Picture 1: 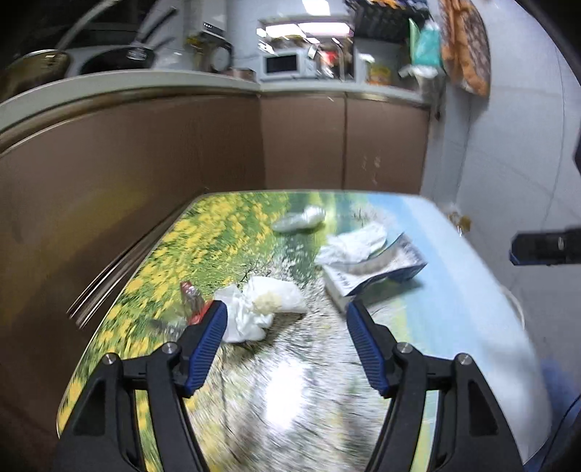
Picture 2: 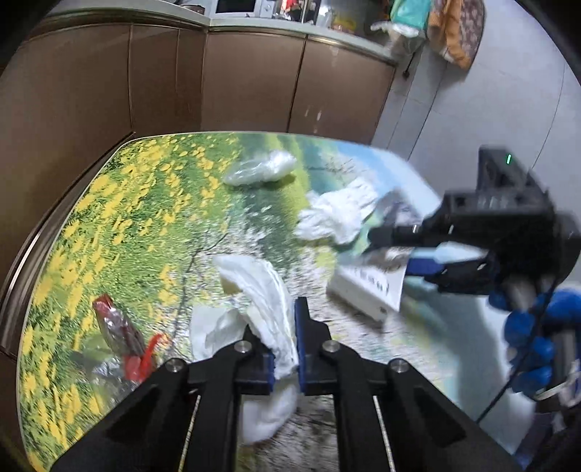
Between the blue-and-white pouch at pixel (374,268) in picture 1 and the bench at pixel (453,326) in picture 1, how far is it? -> roughly 5.0 inches
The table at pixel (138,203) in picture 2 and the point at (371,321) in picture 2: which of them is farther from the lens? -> The table at pixel (138,203) in picture 2, I'd say.
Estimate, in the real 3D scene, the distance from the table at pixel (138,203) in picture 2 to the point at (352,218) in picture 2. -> ~9.1 inches
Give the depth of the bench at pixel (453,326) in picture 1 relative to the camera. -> 7.6 inches from the camera.
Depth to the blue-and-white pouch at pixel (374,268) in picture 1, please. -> That's 9.4 inches.
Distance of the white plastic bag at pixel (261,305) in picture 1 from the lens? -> Looks like 7.7 inches.
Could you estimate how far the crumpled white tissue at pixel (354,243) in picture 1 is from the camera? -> 11.9 inches from the camera.
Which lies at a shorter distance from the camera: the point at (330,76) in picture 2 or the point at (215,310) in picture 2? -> The point at (215,310) in picture 2.
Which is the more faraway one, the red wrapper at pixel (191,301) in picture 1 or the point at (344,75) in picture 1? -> The point at (344,75) in picture 1 sits farther back.
